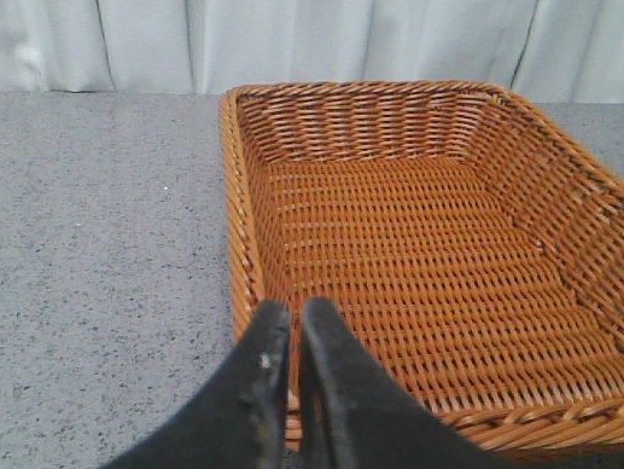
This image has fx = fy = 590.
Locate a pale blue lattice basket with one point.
I don't see the pale blue lattice basket anywhere in the frame.
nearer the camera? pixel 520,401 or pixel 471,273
Pixel 520,401, by the look of it.
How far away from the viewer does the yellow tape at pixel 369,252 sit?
I can't answer that: there isn't a yellow tape in the photo.
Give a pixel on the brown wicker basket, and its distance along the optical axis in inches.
249,249, 11.3 in
